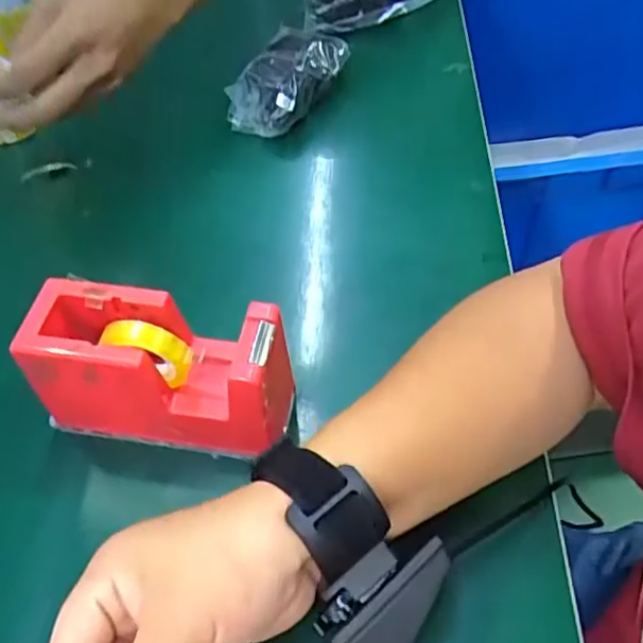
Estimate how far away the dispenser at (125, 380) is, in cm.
35.9
